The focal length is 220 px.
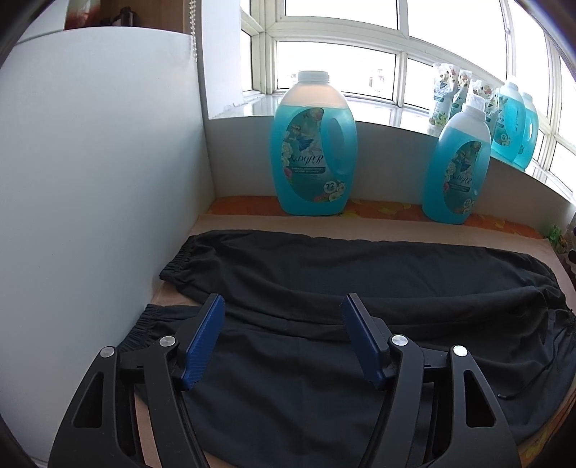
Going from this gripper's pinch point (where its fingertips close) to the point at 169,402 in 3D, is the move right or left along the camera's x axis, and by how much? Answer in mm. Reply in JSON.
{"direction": "left", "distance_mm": 31}

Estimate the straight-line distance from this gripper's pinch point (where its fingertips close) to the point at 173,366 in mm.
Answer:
79

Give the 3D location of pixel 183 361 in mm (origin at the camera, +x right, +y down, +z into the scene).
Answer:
(-34, 42, 63)

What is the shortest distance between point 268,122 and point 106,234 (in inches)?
12.97

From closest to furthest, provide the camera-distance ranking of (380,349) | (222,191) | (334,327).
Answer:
(380,349)
(334,327)
(222,191)

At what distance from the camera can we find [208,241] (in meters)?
0.327

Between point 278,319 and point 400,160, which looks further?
point 400,160

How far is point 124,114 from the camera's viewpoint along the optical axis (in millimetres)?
169

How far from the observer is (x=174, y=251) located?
0.334 metres

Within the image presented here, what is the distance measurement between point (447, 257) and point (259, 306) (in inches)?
12.40

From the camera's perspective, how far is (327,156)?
1.146 ft

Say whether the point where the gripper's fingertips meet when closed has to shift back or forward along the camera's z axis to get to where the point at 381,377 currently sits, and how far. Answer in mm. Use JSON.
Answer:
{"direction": "back", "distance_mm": 71}

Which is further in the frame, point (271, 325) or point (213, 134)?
point (213, 134)

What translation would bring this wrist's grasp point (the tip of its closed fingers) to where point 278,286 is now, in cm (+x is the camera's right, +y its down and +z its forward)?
(-0.6, 2.3, 13.8)

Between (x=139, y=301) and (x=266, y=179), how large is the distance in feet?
1.156

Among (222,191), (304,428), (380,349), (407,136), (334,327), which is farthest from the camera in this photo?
(222,191)

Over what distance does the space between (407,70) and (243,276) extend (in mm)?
1143

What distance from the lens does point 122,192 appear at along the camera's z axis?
200 millimetres

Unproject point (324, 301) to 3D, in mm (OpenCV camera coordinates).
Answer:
(46, 70, 243)

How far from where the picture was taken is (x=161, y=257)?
29.7 cm

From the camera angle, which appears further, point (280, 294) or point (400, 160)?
point (400, 160)

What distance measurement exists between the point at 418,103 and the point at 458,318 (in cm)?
108.3

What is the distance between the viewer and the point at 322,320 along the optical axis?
0.760 ft

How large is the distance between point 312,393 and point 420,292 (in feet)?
0.643

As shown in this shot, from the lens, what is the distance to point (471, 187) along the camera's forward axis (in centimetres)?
33.1

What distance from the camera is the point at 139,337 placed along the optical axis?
0.205m

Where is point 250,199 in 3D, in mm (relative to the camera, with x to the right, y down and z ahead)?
(-73, -88, 493)
